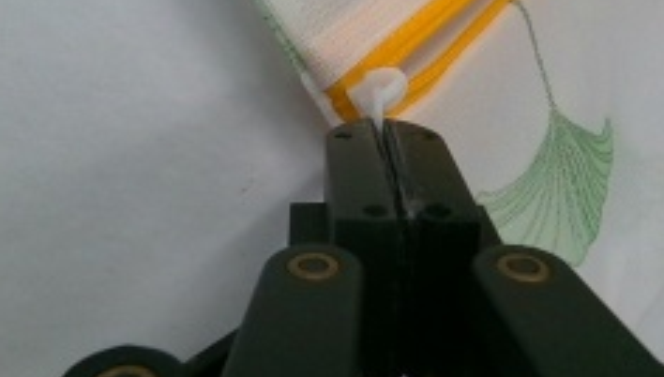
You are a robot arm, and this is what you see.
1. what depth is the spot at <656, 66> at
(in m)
about 0.195 m
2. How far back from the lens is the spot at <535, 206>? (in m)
about 0.167 m
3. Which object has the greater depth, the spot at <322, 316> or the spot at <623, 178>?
the spot at <623, 178>
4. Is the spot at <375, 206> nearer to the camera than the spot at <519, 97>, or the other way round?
the spot at <375, 206>
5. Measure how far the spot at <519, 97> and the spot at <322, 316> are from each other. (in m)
about 0.120 m
